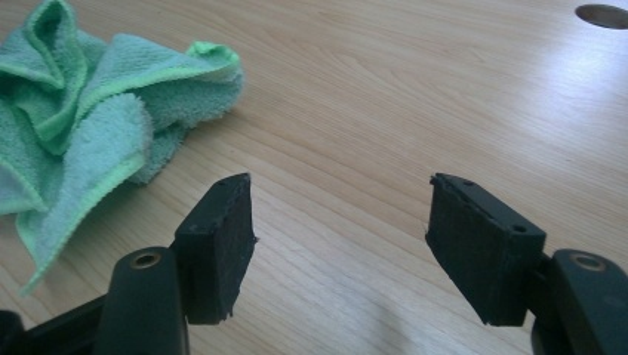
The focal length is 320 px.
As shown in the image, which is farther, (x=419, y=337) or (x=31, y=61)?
(x=31, y=61)

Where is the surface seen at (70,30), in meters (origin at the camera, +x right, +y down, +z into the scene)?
(-0.134, -0.081, 0.176)

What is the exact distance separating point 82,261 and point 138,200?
3.8cm

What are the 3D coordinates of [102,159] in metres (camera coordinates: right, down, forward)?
(-0.093, -0.008, 0.142)

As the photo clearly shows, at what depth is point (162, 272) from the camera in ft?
0.201

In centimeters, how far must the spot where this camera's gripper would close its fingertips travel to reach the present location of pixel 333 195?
6.2

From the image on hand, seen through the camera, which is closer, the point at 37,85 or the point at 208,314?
the point at 208,314

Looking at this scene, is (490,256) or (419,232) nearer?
(490,256)

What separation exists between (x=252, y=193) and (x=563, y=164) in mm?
178

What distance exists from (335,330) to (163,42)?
10.89 inches

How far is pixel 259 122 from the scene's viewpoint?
0.698 ft

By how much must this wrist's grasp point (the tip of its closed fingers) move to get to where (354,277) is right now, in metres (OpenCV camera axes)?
(0.010, 0.039, 0.033)

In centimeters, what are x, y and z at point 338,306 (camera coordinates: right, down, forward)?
(1.1, 5.6, 13.7)

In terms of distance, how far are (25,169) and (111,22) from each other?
0.225 meters

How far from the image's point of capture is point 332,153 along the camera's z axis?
0.636 feet

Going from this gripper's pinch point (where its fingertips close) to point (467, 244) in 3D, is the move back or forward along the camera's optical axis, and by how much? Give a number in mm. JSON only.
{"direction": "back", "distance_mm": 36}

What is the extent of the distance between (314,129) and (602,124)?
0.599ft

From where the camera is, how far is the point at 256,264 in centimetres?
15.1

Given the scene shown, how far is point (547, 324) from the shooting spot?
6.1 cm

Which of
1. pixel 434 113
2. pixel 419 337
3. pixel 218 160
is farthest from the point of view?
pixel 434 113

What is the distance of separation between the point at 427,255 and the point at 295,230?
0.064 m

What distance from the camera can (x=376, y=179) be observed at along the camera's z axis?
18.0 cm

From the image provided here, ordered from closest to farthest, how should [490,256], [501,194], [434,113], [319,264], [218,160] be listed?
1. [490,256]
2. [319,264]
3. [501,194]
4. [218,160]
5. [434,113]

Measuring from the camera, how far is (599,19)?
28.8cm

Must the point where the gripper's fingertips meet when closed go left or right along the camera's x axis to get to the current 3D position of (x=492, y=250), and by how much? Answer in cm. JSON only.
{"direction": "right", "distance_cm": 3.0}

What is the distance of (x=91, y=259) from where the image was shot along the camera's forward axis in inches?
6.06

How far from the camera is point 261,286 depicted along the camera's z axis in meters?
0.144
